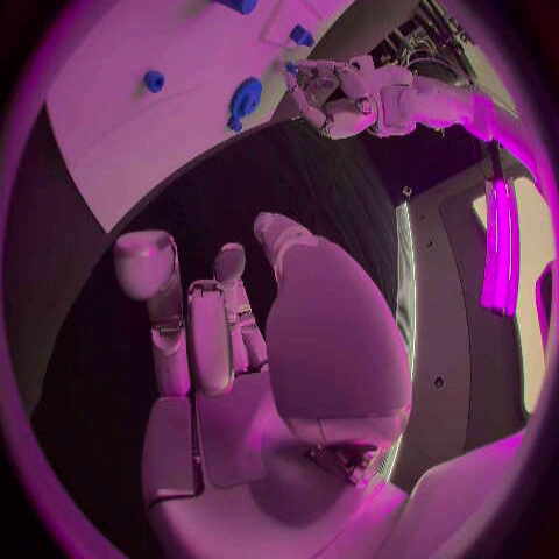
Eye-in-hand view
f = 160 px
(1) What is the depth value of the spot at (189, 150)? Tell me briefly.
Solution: Looks like 18.3 cm.
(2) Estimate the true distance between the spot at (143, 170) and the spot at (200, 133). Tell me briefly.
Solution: approx 9.3 cm
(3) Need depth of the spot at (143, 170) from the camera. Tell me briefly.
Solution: Somewhere near 13.0 cm.
